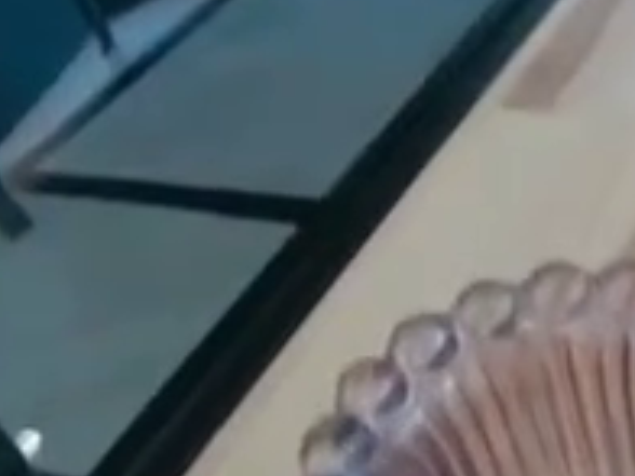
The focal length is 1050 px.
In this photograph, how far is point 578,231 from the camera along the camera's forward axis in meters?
0.231

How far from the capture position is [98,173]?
88.06 inches

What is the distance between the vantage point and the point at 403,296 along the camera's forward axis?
0.767 feet

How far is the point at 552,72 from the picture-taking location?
290mm

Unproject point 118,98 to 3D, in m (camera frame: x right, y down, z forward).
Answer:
(-0.407, -0.293, 2.496)

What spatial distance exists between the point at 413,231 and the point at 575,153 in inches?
1.77

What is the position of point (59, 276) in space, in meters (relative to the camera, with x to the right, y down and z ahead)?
(-0.421, 0.073, 1.956)

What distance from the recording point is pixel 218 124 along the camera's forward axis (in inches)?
88.70

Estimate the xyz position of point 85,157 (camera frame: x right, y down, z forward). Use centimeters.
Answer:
(-44.0, -15.4, 230.6)

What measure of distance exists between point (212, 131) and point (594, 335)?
217.7cm

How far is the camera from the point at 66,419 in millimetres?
1627

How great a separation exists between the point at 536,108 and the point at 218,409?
0.387 feet

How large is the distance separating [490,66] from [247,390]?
0.422 ft

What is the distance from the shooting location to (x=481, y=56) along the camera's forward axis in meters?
0.311

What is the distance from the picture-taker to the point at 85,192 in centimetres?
218.8

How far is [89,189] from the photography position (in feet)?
7.177
